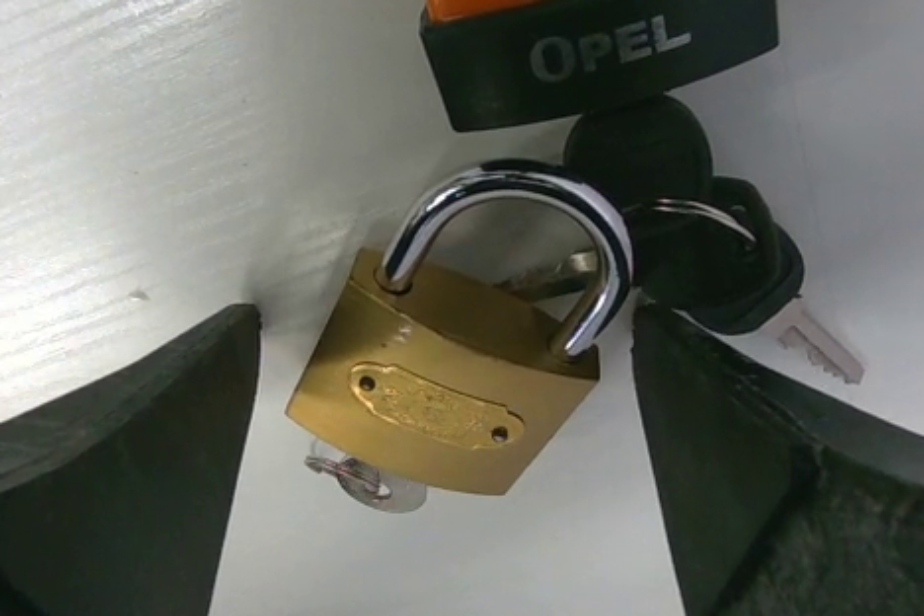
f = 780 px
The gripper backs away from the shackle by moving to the left.
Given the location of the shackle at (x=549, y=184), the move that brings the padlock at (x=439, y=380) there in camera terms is 0.016 metres right, 0.032 metres up and 0.019 metres back.
